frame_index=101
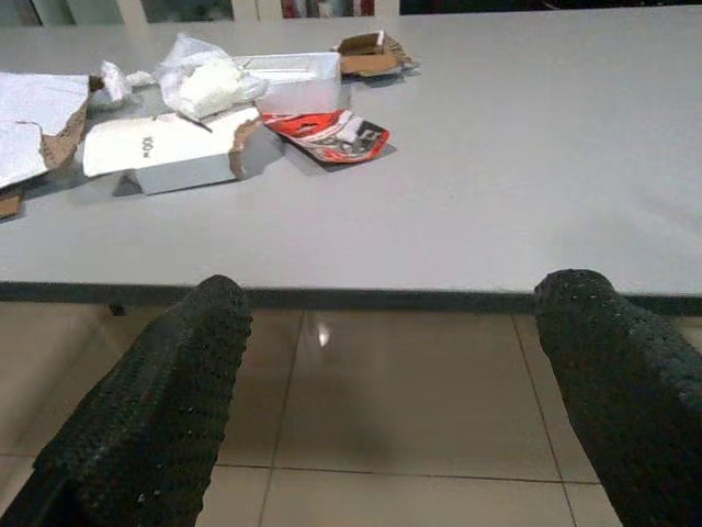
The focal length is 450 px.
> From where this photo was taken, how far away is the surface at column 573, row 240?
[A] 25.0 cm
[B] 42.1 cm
A
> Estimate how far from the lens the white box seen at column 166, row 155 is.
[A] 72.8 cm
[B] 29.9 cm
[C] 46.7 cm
B
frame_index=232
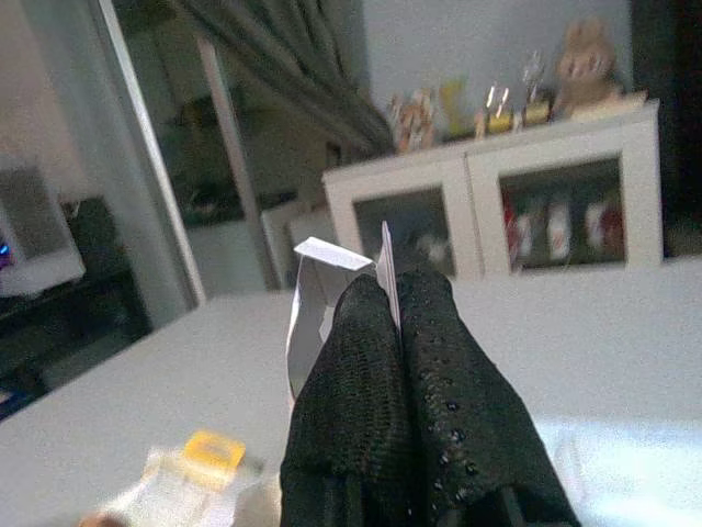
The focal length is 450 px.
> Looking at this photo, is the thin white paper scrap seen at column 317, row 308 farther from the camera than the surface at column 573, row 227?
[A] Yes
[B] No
B
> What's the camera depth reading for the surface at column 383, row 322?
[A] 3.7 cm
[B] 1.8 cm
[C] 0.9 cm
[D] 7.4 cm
D
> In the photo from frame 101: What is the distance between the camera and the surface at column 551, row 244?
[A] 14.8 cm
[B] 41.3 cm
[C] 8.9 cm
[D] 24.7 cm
D
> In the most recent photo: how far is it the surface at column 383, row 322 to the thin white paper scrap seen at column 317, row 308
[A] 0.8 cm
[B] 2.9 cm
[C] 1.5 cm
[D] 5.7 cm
D
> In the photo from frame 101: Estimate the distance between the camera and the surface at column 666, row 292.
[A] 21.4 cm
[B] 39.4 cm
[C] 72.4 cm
A
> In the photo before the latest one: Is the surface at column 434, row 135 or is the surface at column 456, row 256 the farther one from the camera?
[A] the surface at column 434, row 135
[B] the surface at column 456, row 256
A
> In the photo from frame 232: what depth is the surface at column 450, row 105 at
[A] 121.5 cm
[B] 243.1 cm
A
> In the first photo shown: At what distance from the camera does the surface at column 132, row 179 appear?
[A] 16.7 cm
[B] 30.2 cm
B
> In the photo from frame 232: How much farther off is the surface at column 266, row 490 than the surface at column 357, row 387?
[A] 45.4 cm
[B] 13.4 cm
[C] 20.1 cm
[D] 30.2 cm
C
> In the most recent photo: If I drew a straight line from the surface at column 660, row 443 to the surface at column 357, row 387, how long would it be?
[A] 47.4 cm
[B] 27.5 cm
B
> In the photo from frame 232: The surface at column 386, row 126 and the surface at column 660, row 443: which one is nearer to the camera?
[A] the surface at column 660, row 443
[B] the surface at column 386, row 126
A
